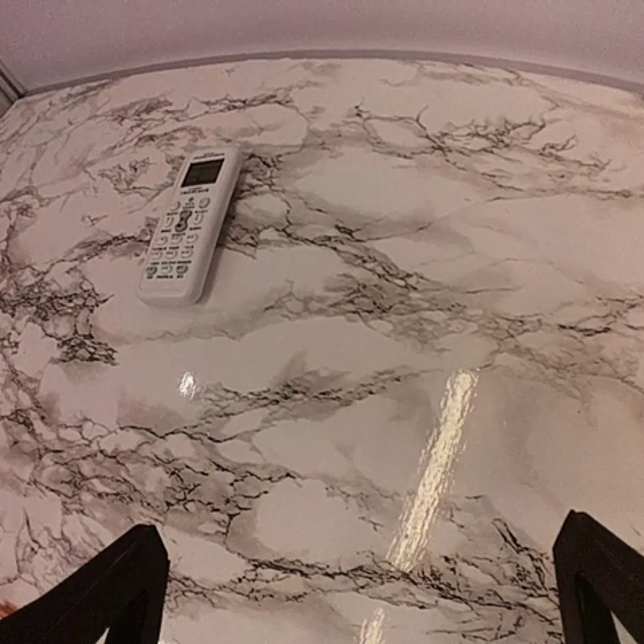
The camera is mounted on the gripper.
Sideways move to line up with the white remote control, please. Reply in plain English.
Approximately 0.114 metres to the left.
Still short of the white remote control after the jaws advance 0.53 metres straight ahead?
No.
